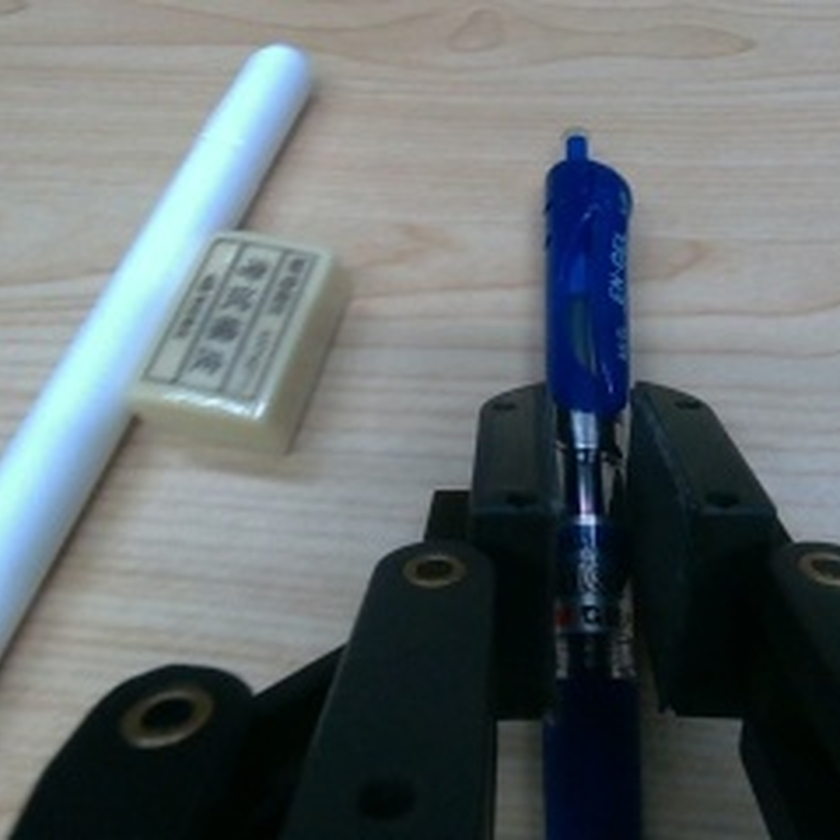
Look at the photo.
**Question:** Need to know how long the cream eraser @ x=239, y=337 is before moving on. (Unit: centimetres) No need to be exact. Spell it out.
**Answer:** three centimetres

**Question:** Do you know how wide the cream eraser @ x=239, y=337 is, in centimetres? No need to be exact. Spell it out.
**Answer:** two centimetres

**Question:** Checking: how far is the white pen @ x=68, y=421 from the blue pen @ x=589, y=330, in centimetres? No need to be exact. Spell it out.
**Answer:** eight centimetres

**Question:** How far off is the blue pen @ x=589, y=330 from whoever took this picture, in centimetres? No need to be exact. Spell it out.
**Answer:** ten centimetres

